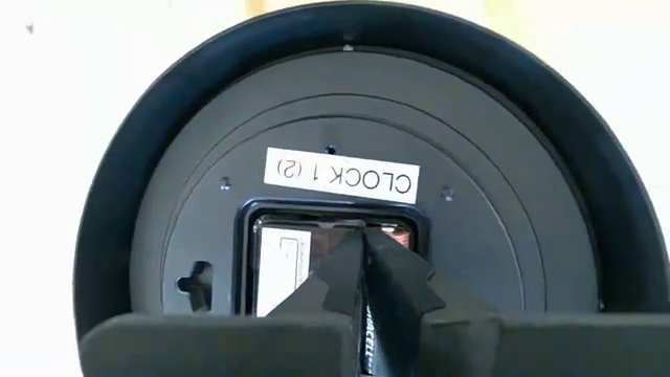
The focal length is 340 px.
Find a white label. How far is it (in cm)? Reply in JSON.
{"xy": [317, 172], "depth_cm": 12.0}
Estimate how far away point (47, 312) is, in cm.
18.6
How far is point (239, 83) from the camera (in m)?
0.13
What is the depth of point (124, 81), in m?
0.18
